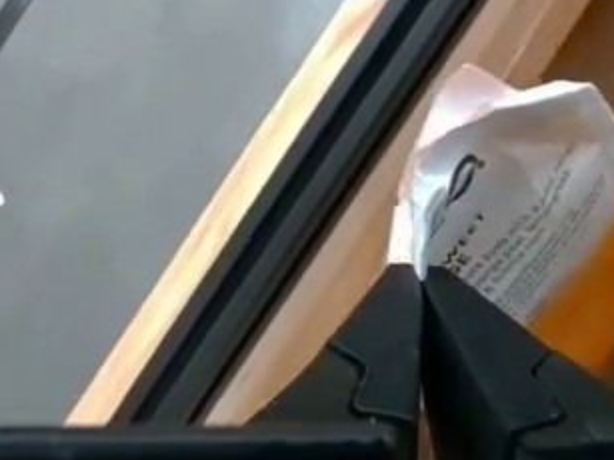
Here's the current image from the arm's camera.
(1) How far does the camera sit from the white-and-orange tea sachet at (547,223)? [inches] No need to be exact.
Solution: Roughly 5in.
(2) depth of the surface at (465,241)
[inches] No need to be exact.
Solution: Roughly 4in.
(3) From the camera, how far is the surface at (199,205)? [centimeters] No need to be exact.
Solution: 124cm or so.
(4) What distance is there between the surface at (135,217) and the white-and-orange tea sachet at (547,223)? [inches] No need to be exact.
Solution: 49in
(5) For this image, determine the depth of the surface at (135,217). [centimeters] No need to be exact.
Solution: Its depth is about 131cm.
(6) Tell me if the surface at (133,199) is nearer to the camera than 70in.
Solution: yes
